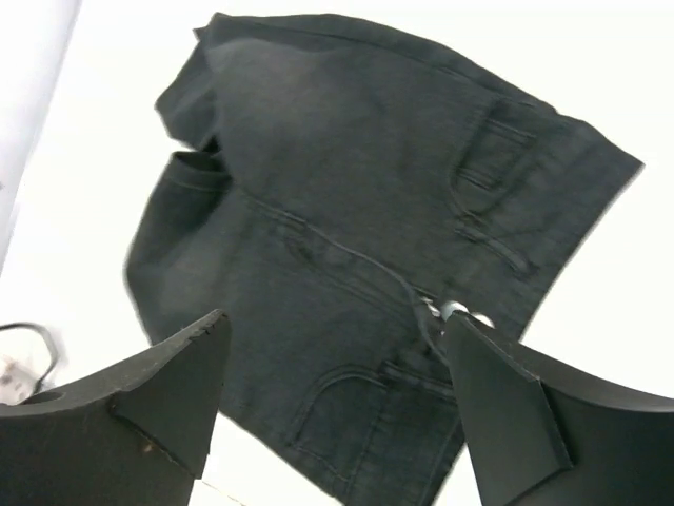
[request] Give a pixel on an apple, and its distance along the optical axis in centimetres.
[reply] apple not visible
[request] How big is the gap between the gripper tips and the waist, in centimetres? Round it. Number only.
[reply] 18
